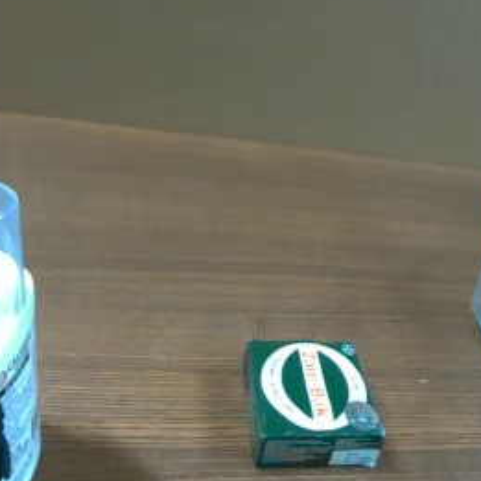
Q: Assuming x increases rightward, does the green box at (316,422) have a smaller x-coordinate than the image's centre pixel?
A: no
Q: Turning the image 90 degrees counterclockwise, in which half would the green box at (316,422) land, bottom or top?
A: top
